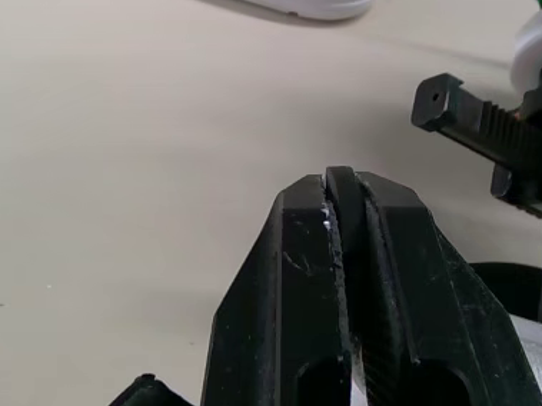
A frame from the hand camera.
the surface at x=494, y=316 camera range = 6.7 cm
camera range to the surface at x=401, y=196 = 8.4 cm
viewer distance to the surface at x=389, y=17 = 29.7 cm
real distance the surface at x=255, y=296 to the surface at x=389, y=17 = 26.2 cm
